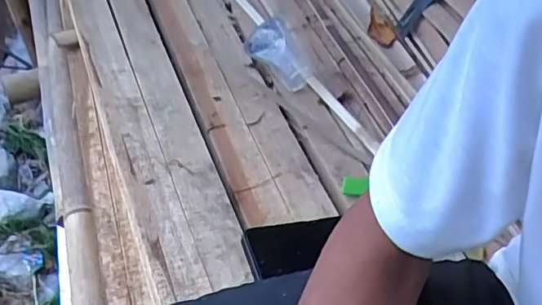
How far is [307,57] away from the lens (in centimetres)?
76.7

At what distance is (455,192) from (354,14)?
609 millimetres

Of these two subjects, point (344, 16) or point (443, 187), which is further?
point (344, 16)

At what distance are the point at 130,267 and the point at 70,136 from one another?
0.922 ft

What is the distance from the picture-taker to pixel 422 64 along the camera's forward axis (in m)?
0.790

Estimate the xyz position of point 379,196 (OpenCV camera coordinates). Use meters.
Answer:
(0.067, 0.027, 0.346)

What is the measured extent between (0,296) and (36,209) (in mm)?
241

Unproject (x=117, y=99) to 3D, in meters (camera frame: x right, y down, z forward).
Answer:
(-0.179, -0.062, 0.654)

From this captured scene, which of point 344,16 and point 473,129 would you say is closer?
point 473,129

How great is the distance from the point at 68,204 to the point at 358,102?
1.343 ft

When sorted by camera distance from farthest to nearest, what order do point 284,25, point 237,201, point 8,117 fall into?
1. point 8,117
2. point 284,25
3. point 237,201

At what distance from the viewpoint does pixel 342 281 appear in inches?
13.95

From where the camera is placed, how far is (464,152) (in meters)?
0.298

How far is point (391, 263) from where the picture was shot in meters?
0.353

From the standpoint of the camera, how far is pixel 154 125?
0.649 m

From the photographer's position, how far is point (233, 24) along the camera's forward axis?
32.78 inches

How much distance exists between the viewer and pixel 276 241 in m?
0.548

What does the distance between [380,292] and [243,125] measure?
0.366 m

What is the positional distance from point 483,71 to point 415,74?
51.9cm

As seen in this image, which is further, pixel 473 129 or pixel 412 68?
pixel 412 68

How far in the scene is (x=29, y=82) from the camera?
110.0 centimetres

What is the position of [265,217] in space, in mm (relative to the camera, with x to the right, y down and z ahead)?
(-6, 70, 604)

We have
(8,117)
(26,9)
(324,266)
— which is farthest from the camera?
(8,117)
